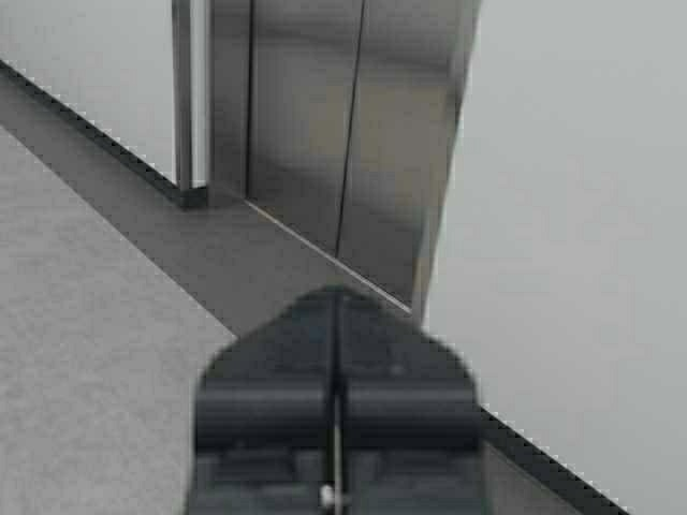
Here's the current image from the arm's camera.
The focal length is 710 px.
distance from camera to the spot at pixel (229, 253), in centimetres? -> Around 220.5 cm.
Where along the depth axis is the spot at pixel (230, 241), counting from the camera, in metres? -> Around 2.265 m.
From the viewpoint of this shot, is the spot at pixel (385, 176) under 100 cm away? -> No.
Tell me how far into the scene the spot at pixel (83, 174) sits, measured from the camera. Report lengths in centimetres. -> Around 256.0 cm.
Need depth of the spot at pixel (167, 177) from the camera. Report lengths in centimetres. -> Around 249.7 cm.
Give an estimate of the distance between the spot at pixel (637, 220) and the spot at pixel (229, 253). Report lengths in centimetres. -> Around 130.5 cm.
